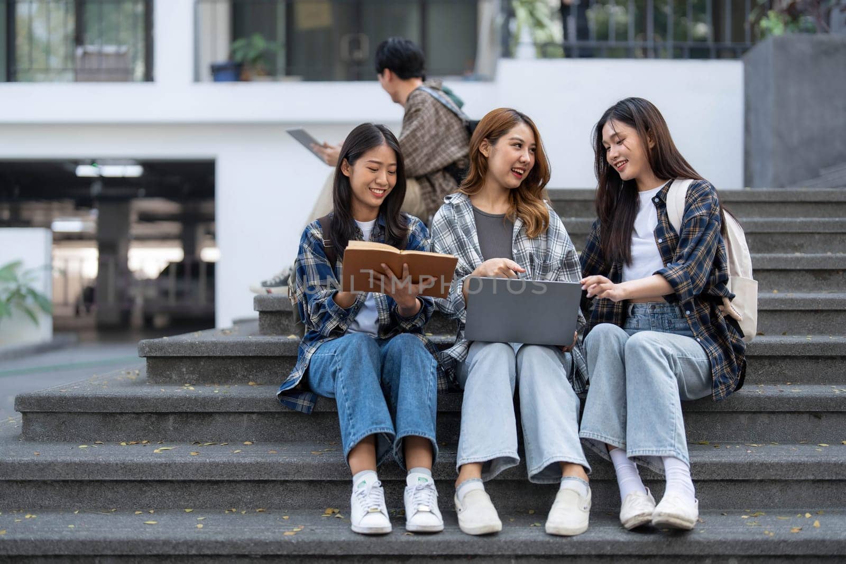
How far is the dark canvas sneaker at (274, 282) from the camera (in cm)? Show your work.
Edge pixels: (249, 290), (293, 268)
Actual size across the line of sight ≈ 23.7 cm
Size in pixels = √((293 − 249)² + (290 − 268)²) = 49 px
Focal length ≈ 740 px
Depth = focal length × actual size / size in pixels = 740 × 23.7 / 49 = 357.9 cm
